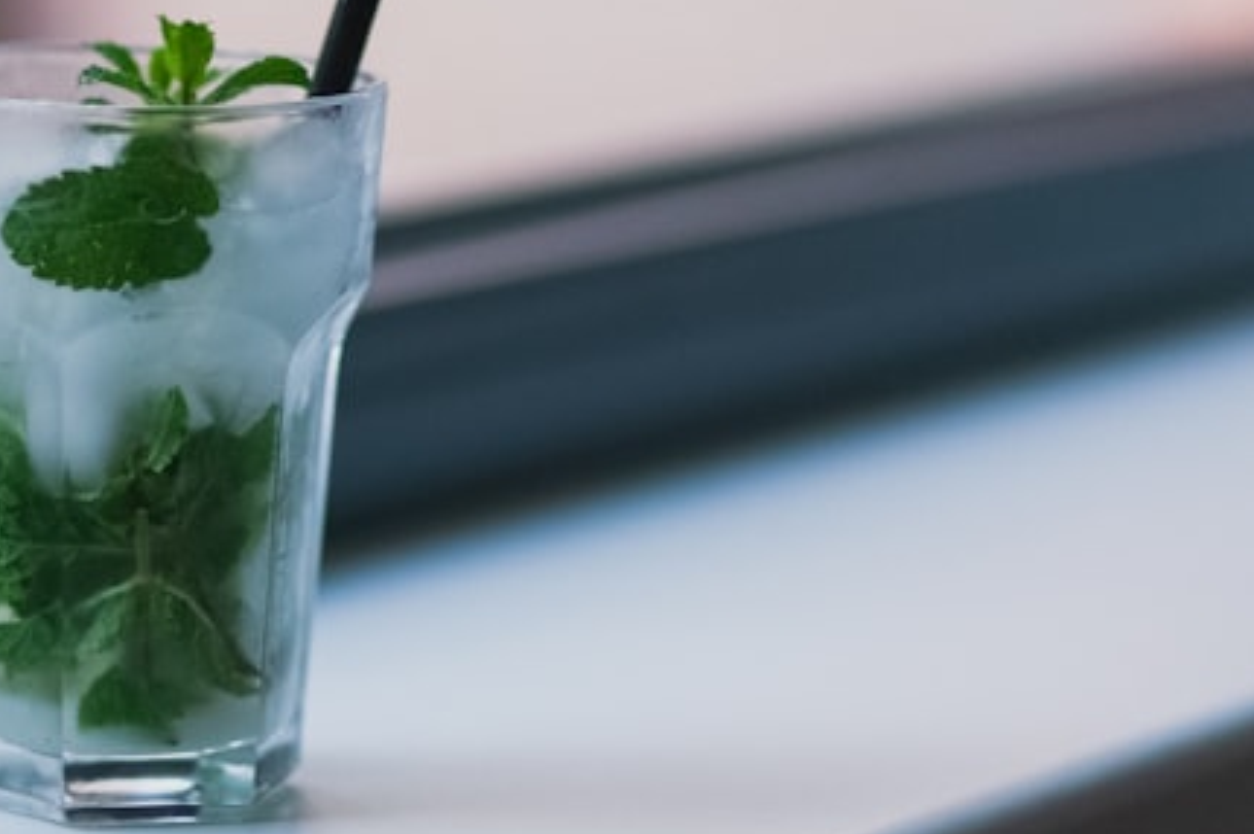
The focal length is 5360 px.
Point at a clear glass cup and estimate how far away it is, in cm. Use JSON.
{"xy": [123, 427], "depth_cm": 86.1}
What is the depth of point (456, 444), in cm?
115.5
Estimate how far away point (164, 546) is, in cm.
86.7
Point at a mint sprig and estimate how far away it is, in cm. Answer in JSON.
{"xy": [115, 564], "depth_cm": 86.8}
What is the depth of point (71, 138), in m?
0.855
